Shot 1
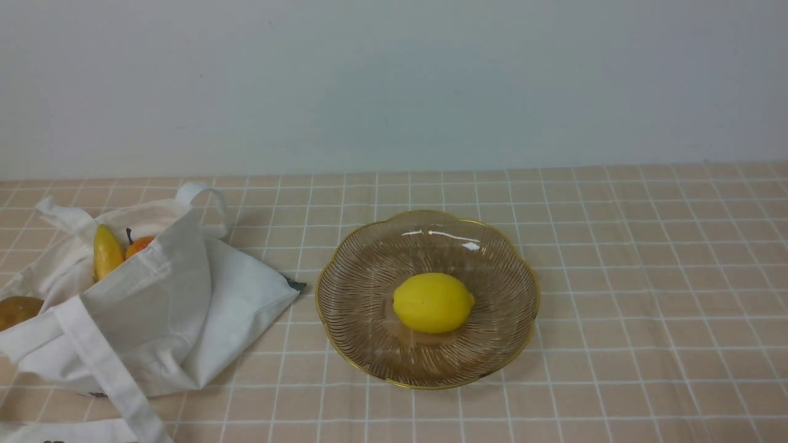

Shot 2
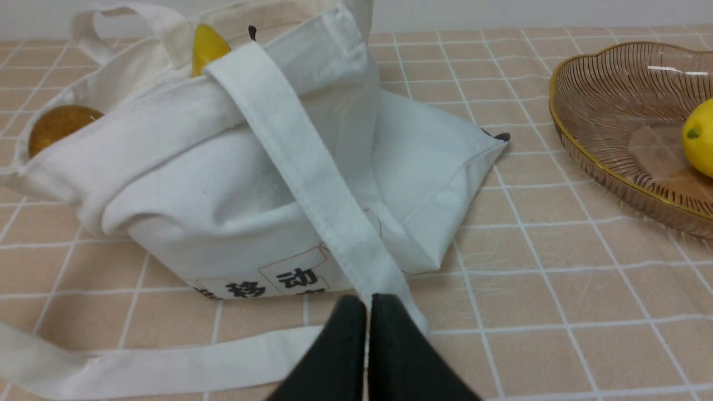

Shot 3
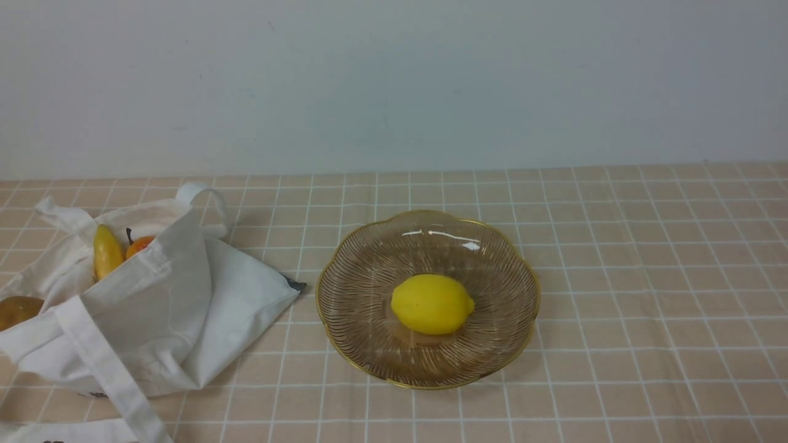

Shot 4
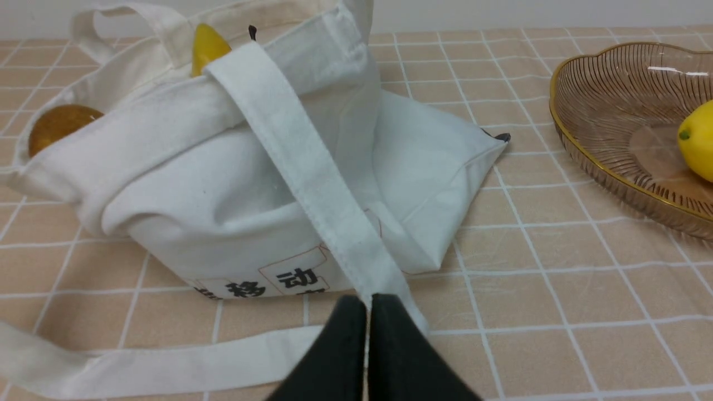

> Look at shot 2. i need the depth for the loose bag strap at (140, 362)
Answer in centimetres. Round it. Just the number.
25
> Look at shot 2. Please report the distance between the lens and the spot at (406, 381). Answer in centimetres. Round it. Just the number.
8
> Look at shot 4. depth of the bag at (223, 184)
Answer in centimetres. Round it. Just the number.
20
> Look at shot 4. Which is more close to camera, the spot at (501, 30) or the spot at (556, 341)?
spot at (556, 341)
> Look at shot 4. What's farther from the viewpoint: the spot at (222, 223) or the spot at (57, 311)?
spot at (57, 311)
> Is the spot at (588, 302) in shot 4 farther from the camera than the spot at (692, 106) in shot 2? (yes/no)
No.
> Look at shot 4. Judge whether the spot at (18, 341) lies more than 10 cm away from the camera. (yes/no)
Yes.
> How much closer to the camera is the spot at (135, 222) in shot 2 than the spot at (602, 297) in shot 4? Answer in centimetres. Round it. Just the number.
8
